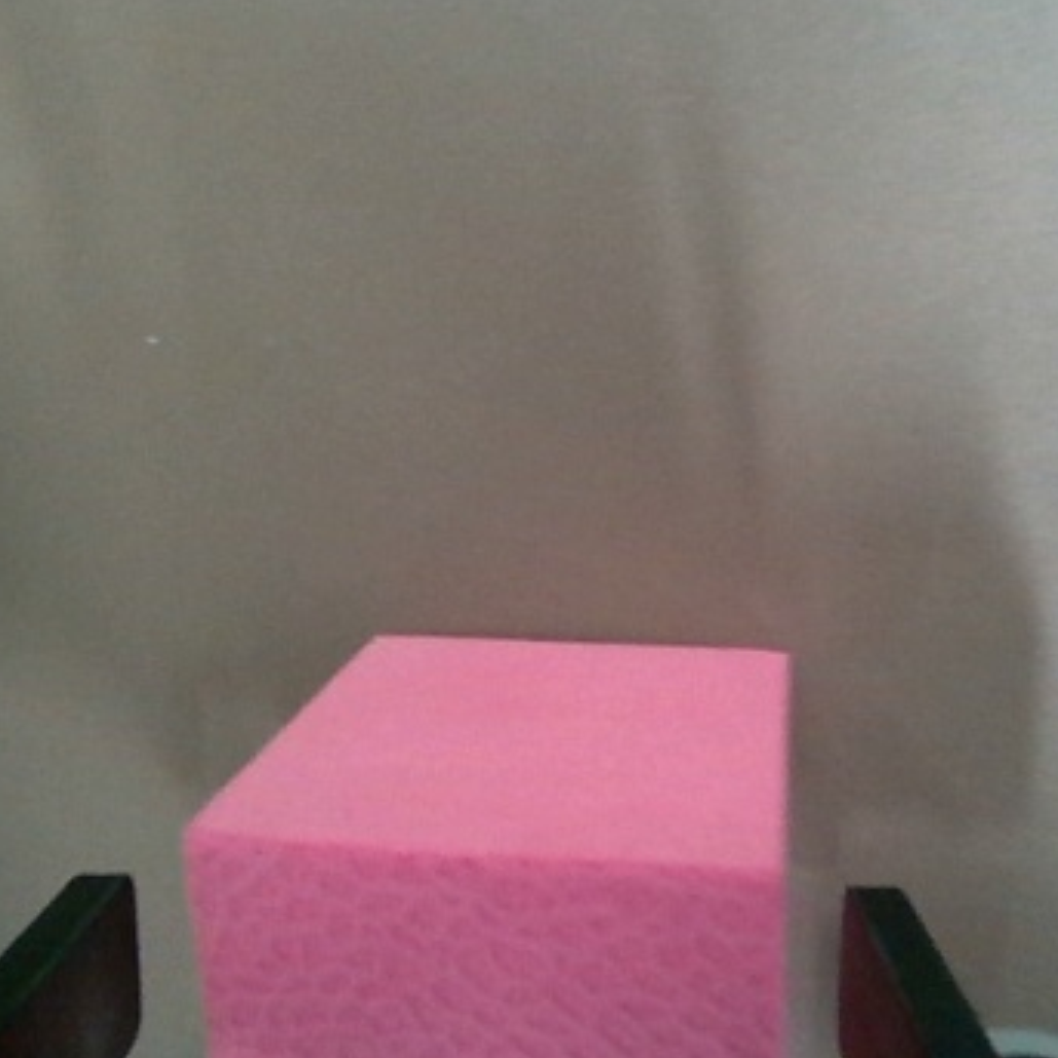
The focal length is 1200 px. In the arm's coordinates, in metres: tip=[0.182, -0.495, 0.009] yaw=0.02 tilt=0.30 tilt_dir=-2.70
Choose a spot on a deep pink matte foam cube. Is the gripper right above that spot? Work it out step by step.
Deep pink matte foam cube: at (485, 896)
Spot straight below the gripper: (493, 946)
Gap right in the image ≈ 0.016 m
Gap up in the image ≈ 0.034 m
Image right, in the arm's axes = (cos(yaw), sin(yaw)) = (cos(0.02), sin(0.02)) = (1.000, 0.020)
Image up, in the arm's axes = (-sin(yaw), cos(yaw)) = (-0.020, 1.000)
Move = gap right · image right + gap up · image up = 0.016 · (1.000, 0.020) + 0.034 · (-0.020, 1.000) = (0.015, 0.034) m
Goal = tip + move = (0.182, -0.495) + (0.015, 0.034) = (0.197, -0.461) m
Distance to move = √(0.015² + 0.034²) = 0.037 m
Lined up (within 0.02 m)? 0.037 ≥ 0.02, so no
